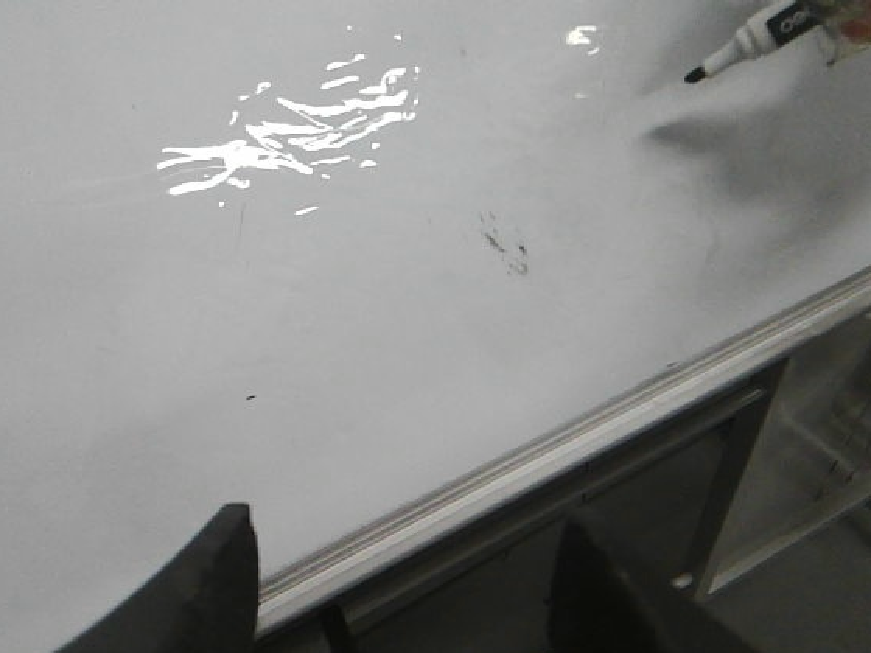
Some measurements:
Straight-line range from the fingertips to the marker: 23.4 centimeters.
